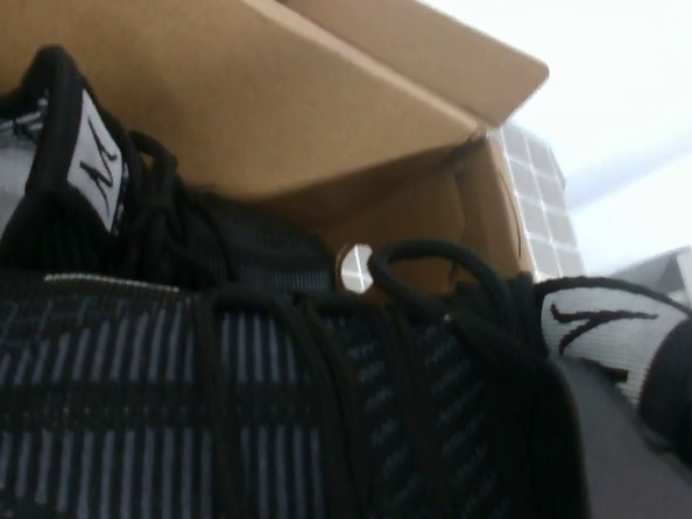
Need the farther of pixel <199, 35> and pixel <416, 228> from the camera. Answer: pixel <416, 228>
Checking: how far is pixel <343, 166> from my camera right now? Measure in centimetres. Roughly is fine. Answer: 30
How far into the scene is pixel <496, 96>, counting from the camera? Measure in centimetres. Roughly is fine. Answer: 31
